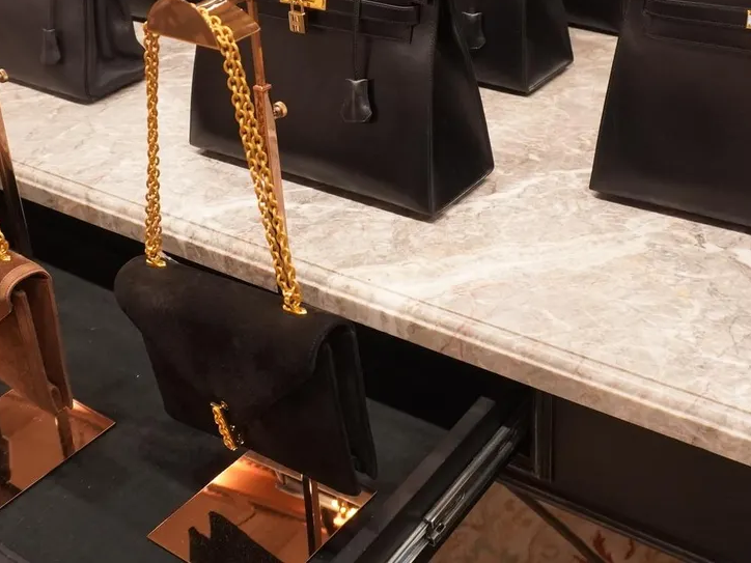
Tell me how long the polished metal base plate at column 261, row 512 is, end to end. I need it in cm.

17.7

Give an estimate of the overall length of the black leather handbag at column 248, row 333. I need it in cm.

38.5

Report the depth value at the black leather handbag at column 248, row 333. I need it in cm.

103.3

